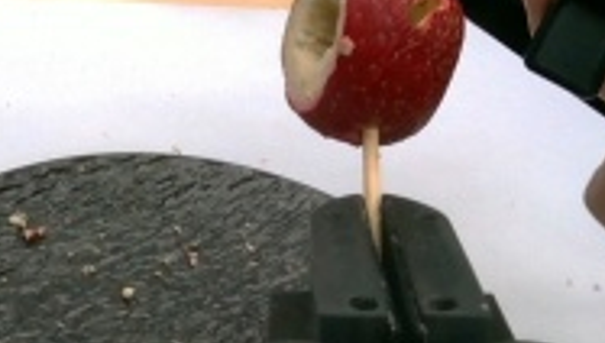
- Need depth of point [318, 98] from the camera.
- 100 millimeters
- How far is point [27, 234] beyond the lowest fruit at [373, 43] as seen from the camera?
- 137 millimeters
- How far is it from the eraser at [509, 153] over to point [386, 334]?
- No eraser in view
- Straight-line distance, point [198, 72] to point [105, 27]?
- 65 millimeters
